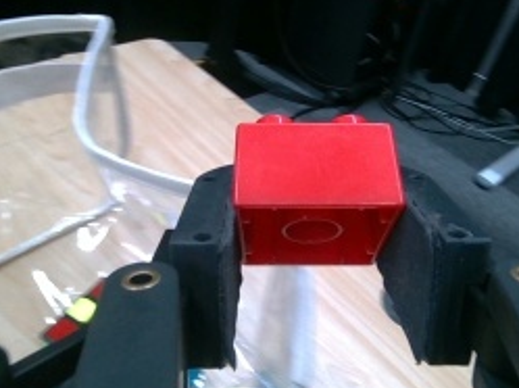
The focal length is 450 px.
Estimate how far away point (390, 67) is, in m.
1.92
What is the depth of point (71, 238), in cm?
40.4
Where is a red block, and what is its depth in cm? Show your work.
Pixel: (317, 182)
Edge pixels: (234, 189), (401, 189)
Apparent size = 401 − 234 = 167 px
Actual size ≈ 3.2 cm
Depth = focal length × actual size ÷ apparent size = 450 × 3.2 ÷ 167 = 8.6 cm
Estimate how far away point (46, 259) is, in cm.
38.3
